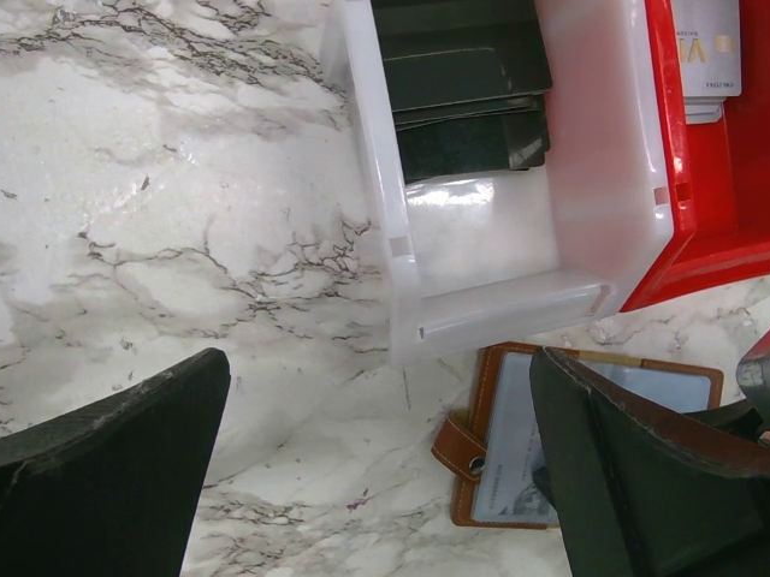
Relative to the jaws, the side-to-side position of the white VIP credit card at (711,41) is 6.8 inches to the right.
